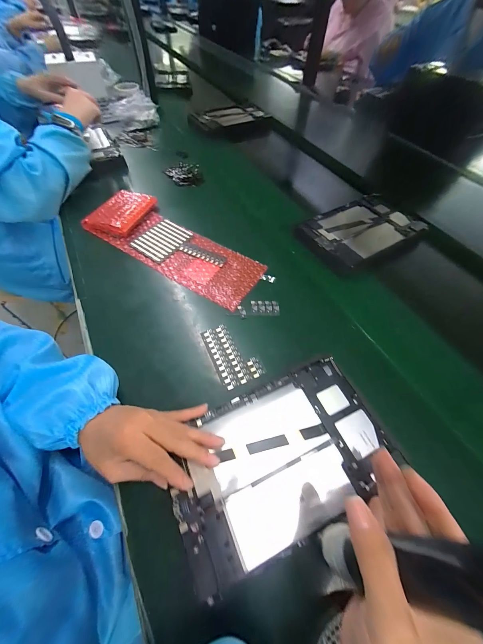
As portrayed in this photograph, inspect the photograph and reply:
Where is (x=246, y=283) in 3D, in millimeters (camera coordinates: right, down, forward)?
(9, -68, 420)

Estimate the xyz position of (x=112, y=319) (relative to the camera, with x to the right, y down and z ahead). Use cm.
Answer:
(-20.8, -0.4, 39.1)

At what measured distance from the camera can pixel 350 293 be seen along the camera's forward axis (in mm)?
406

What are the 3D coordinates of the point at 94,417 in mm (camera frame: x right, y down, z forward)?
(-158, 103, 260)

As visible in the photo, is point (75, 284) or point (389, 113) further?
point (389, 113)

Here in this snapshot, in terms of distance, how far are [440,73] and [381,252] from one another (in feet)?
2.225

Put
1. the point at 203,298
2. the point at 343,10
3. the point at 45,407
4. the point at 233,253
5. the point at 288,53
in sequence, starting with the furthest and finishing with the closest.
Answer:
1. the point at 288,53
2. the point at 343,10
3. the point at 233,253
4. the point at 203,298
5. the point at 45,407

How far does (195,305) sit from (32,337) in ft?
0.715

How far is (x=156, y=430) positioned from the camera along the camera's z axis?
243mm

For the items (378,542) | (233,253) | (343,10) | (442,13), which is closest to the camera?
(378,542)

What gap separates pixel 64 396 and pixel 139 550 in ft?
0.843

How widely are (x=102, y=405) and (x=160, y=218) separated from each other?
15.43 inches

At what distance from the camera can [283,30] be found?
4.952 feet

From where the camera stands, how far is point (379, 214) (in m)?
0.511

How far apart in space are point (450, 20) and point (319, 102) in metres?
0.493

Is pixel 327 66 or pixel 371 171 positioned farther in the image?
pixel 327 66

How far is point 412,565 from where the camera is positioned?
0.143m

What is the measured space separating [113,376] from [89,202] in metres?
0.472

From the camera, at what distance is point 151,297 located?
411 millimetres

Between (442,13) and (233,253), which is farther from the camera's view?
(442,13)

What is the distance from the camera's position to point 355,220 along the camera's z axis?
19.80 inches

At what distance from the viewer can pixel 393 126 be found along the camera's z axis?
83.3 cm

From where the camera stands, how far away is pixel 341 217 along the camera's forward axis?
0.505 meters
